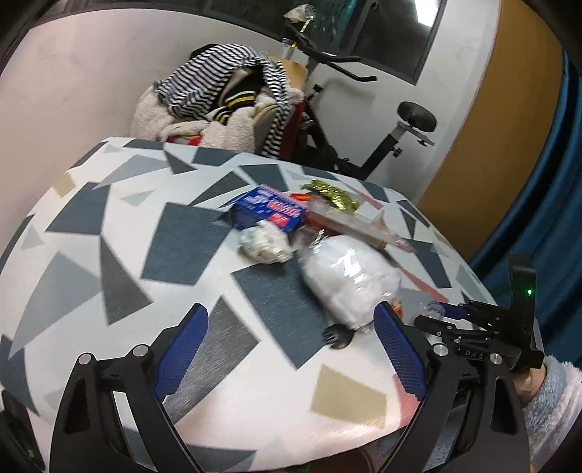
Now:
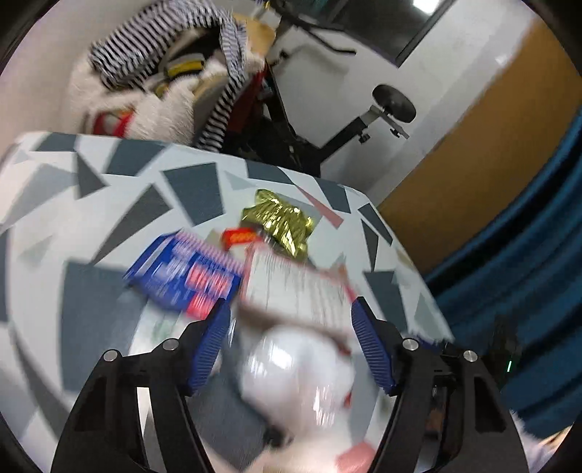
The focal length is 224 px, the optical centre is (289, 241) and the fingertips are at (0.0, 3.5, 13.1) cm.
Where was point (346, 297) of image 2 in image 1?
[386, 234]
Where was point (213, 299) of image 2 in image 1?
[287, 216]
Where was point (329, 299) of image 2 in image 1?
[373, 229]
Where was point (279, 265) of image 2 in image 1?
[333, 210]
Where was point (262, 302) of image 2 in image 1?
[322, 214]
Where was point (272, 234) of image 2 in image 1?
[326, 196]
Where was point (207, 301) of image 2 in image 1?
[283, 216]
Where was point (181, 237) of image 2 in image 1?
[262, 187]
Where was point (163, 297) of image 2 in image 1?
[252, 209]
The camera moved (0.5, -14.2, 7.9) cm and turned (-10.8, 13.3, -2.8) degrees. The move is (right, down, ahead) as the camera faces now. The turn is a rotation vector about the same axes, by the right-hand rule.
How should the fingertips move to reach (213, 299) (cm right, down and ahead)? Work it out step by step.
Match in image 1: (287, 216)
Lens distortion: small
Corrected for the turn = (287, 216) rotated by (10.8, -13.3, 2.8) degrees = (235, 169)
Shift in y = 169 - 299 = -130 px
Pixels from centre = 169 - 241 = -72 px
Depth = (focal length * move down - pixels from centre * move ahead) / shift = (224 * (-14.2) - (-72) * 7.9) / (-130) = (-3180.8 - (-568.8)) / (-130) = -2612 / (-130) = 20.1 cm
Right of the camera ≈ -7.3 cm
Down from the camera ≈ 5.6 cm
Offset = (right, down, depth) - fingertips = (-7.3, 5.6, 20.1) - (0.0, 3.5, 13.1) = (-7.3, 2.1, 7.0) cm
Is that point where the fingertips would close? no
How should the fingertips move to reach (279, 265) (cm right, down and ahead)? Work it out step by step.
Match in image 1: (333, 210)
Lens distortion: small
Corrected for the turn = (333, 210) rotated by (10.8, -13.3, 2.8) degrees = (284, 167)
Shift in y = 167 - 265 = -98 px
Pixels from centre = 167 - 241 = -74 px
Depth = (focal length * move down - pixels from centre * move ahead) / shift = (224 * (-14.2) - (-74) * 7.9) / (-98) = (-3180.8 - (-584.6)) / (-98) = -2596.2 / (-98) = 26.5 cm
Right of the camera = (x - centre x) * depth / focal length = (279 - 289) * 26.5 / 224 = -1.2 cm
Down from the camera = (y - centre y) * depth / focal length = (265 - 241) * 26.5 / 224 = 2.8 cm
Offset = (right, down, depth) - fingertips = (-1.2, 2.8, 26.5) - (0.0, 3.5, 13.1) = (-1.2, -0.7, 13.4) cm
Is that point where the fingertips would close? no
